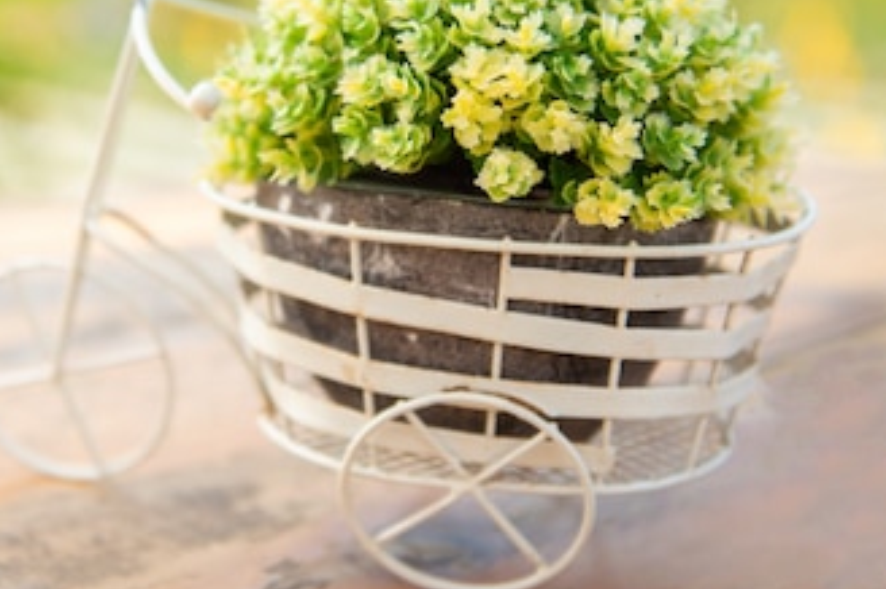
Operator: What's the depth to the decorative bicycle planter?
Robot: 70.8 centimeters
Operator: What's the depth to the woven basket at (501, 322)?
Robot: 68.3 centimeters
